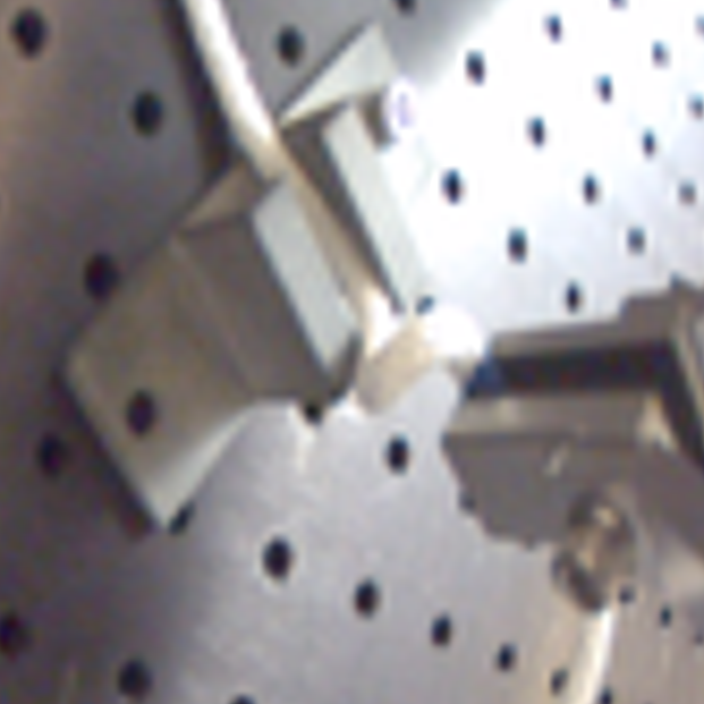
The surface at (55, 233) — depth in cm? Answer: Somewhere near 14.7 cm.
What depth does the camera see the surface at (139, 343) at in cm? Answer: The depth is 15.3 cm.
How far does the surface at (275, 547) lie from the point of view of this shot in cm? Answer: Close to 18.3 cm.
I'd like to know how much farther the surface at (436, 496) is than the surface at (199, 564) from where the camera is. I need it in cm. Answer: The surface at (436, 496) is 4.0 cm farther back.
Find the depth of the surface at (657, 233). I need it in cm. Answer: Its depth is about 26.5 cm.
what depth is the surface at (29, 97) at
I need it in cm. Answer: Looks like 14.4 cm.
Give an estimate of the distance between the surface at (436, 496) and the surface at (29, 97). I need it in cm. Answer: roughly 11.2 cm
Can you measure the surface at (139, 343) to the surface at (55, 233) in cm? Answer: My estimate is 2.1 cm.
